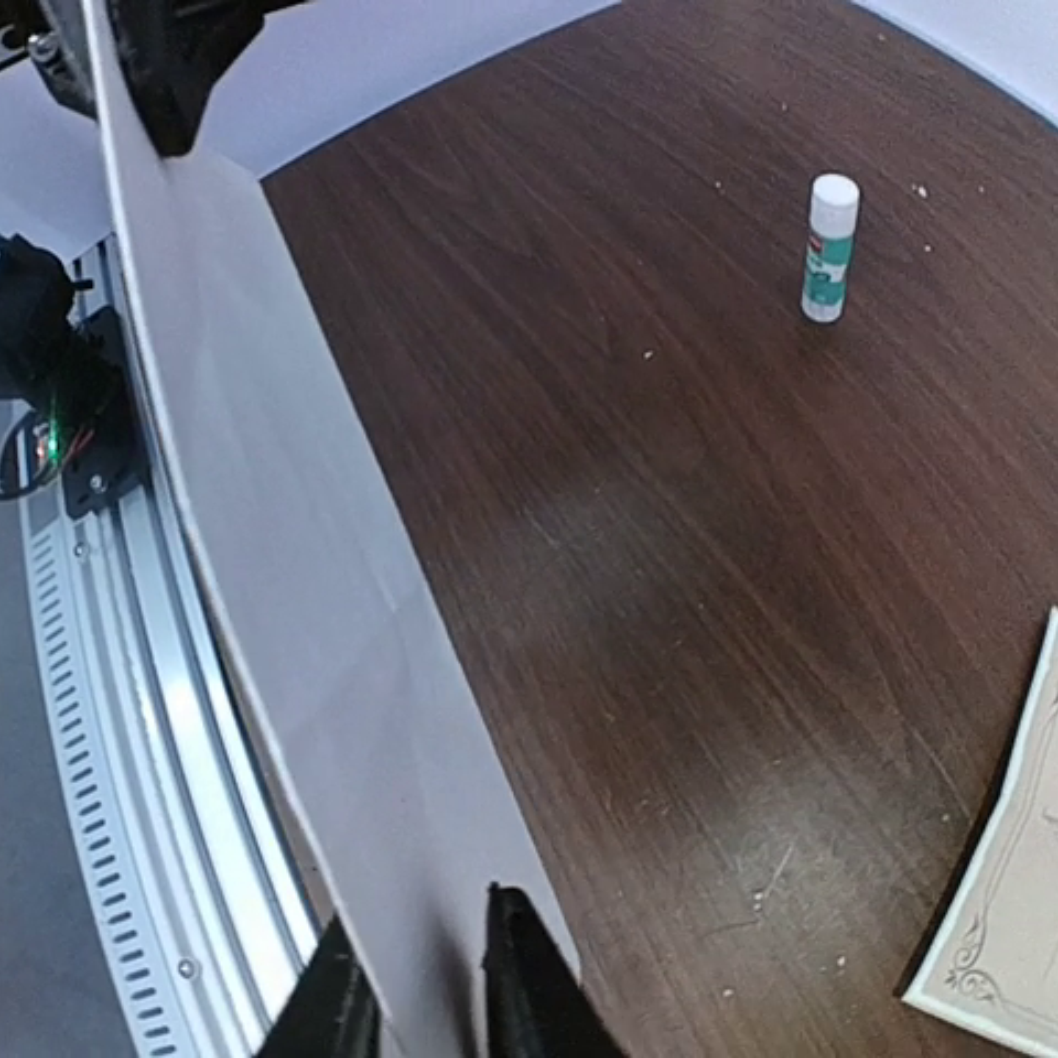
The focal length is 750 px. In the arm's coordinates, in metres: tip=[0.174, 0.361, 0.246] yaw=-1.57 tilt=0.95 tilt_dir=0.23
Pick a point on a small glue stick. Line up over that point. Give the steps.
Small glue stick: at (834, 192)
Spot straight below the gripper: (432, 924)
Error right in the image ~ 0.163 m
Error up in the image ~ 0.283 m
Image right, in the arm's axes = (cos(yaw), sin(yaw)) = (cos(-1.57), sin(-1.57)) = (0.001, -1.000)
Image up, in the arm's axes = (-sin(yaw), cos(yaw)) = (1.000, 0.001)
Move = error right * image right + error up * image up = 0.163 * (0.001, -1.000) + 0.283 * (1.000, 0.001) = (0.283, -0.163) m
New position = tip + move = (0.174, 0.361) + (0.283, -0.163) = (0.457, 0.198) m
Distance to move = sqrt(0.283**2 + (-0.163)**2) = 0.327 m
Lined up before moving (within 0.02 m)? 0.327 >= 0.02, so no
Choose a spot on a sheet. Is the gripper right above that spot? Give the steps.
Sheet: at (1006, 935)
Spot straight below the gripper: (432, 924)
Error right in the image ~ 0.178 m
Error up in the image ~ -0.047 m
Image right, in the arm's axes = (cos(yaw), sin(yaw)) = (cos(-1.57), sin(-1.57)) = (0.001, -1.000)
Image up, in the arm's axes = (-sin(yaw), cos(yaw)) = (1.000, 0.001)
Move = error right * image right + error up * image up = 0.178 * (0.001, -1.000) + (-0.047) * (1.000, 0.001) = (-0.047, -0.178) m
New position = tip + move = (0.174, 0.361) + (-0.047, -0.178) = (0.127, 0.183) m
Distance to move = sqrt((-0.047)**2 + (-0.178)**2) = 0.184 m
Lined up (within 0.02 m)? 0.184 >= 0.02, so no
